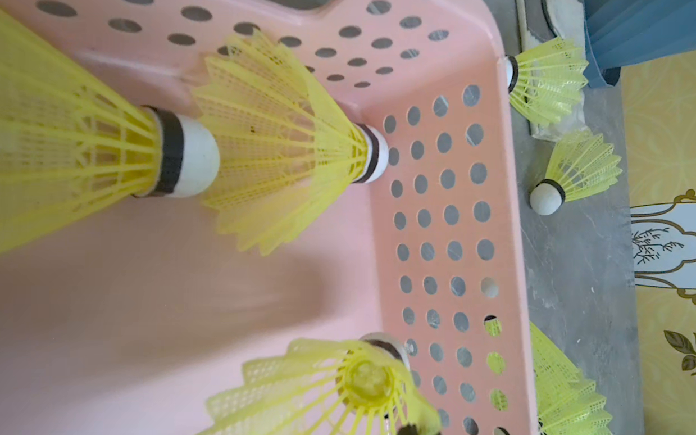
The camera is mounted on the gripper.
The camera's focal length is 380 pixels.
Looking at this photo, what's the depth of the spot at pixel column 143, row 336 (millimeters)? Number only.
138

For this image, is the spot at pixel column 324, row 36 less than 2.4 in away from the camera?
nope

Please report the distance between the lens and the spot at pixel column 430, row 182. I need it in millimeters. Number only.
171

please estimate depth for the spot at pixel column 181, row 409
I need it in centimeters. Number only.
14.2

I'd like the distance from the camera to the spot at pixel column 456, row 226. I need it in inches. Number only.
6.3

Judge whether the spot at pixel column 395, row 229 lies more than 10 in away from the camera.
nope

